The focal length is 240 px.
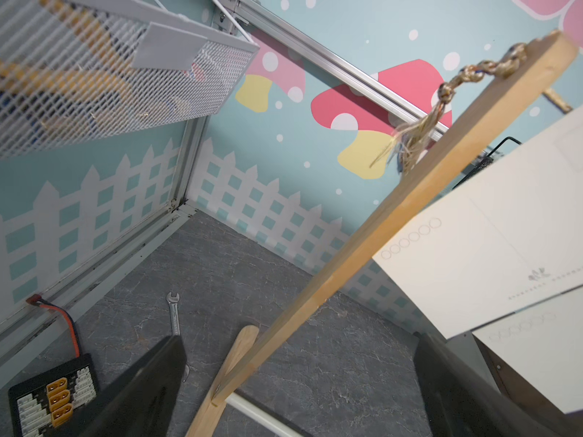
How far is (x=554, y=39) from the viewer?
93 mm

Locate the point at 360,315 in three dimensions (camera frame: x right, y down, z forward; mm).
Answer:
(175, 227, 615)

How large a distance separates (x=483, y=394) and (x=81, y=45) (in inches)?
7.27

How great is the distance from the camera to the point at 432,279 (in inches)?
6.63

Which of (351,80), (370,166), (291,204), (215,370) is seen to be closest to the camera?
(215,370)

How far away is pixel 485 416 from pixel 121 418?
0.094 meters

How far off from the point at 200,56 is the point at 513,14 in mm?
520

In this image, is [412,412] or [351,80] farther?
[412,412]

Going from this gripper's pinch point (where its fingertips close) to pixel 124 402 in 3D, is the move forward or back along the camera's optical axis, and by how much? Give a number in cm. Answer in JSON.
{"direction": "back", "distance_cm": 2.9}

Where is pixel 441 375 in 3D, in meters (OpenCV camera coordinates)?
(0.049, 0.048, 0.080)

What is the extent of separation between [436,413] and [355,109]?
0.488 meters

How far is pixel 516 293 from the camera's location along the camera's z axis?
15.6 centimetres

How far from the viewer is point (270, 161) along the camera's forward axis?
1.844 feet

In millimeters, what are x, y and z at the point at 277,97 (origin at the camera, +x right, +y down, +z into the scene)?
(-28, -234, 497)

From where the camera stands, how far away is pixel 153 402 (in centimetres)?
8.2

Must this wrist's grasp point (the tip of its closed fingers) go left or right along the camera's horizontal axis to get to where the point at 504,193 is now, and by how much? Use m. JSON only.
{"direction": "right", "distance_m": 0.117}

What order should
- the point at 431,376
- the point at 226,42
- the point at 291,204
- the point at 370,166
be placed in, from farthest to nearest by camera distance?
the point at 291,204 > the point at 370,166 > the point at 226,42 > the point at 431,376

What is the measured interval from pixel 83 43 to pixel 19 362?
382 mm

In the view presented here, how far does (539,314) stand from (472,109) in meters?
0.143

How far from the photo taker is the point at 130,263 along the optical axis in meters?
0.438

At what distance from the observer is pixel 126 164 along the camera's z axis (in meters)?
0.412

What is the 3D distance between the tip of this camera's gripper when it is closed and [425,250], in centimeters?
11.3

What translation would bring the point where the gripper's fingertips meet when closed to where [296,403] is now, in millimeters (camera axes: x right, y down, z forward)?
(5, 229, 302)

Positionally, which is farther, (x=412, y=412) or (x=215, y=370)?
(x=412, y=412)

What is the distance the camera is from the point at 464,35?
404 millimetres

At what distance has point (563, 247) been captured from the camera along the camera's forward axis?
13.7 centimetres

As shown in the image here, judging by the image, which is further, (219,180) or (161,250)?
(219,180)
